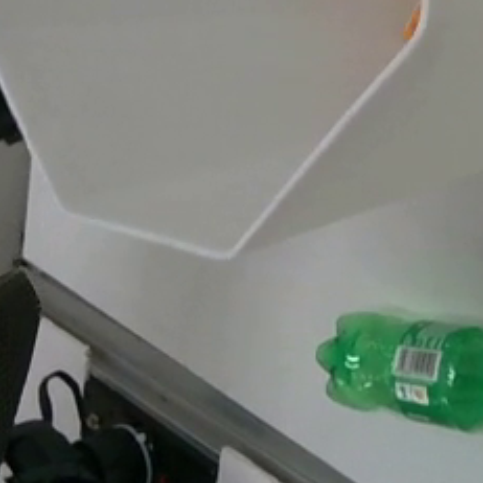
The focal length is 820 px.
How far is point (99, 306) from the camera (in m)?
0.801
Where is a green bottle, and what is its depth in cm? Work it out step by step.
Pixel: (448, 375)
Edge pixels: (420, 420), (432, 322)
Apparent span = sqrt((432 - 420)^2 + (420 - 322)^2) = 99 px
Actual span: about 5.6 cm
Distance = focal length * actual span / apparent span = 820 * 5.6 / 99 = 46.4 cm
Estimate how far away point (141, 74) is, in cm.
33.5
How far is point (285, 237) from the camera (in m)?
0.235
